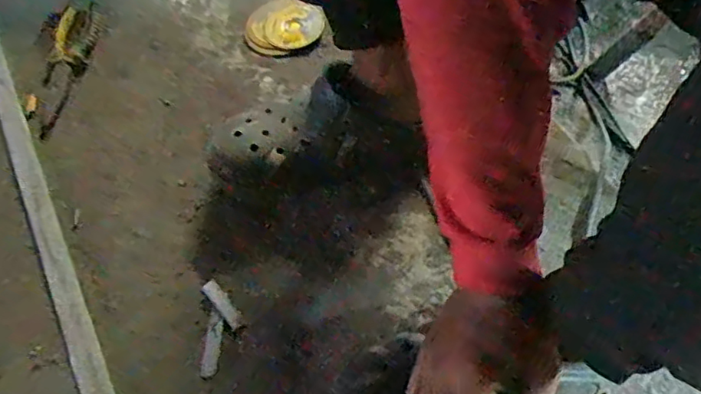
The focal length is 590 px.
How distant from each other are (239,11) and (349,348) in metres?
0.429

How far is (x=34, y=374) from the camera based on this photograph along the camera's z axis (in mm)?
509

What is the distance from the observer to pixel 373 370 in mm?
475

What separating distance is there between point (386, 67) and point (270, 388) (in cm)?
29.0

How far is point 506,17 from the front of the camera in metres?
0.308

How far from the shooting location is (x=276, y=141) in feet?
1.783

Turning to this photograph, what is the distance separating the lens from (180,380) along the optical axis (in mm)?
496

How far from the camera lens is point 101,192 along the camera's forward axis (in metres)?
0.605

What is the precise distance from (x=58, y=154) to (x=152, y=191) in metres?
0.119

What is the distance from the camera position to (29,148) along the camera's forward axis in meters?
0.629

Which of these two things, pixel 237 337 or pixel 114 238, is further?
pixel 114 238

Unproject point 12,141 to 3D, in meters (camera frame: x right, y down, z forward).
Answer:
(-0.345, -0.057, 0.615)

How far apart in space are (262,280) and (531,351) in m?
0.252

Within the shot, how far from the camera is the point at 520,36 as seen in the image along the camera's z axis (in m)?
0.312

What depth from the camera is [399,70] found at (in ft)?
1.719

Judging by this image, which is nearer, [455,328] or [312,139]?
[455,328]

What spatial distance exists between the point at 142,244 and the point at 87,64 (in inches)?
9.43

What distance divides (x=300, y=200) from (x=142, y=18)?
345 millimetres

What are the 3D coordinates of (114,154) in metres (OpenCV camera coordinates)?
(-0.253, -0.046, 0.643)

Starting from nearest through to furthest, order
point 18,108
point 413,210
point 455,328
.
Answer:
point 455,328, point 413,210, point 18,108

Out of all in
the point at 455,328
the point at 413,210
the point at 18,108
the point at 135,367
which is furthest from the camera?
the point at 18,108

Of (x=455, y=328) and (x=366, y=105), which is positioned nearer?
(x=455, y=328)

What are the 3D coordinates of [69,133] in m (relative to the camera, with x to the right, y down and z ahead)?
(-0.301, -0.068, 0.644)
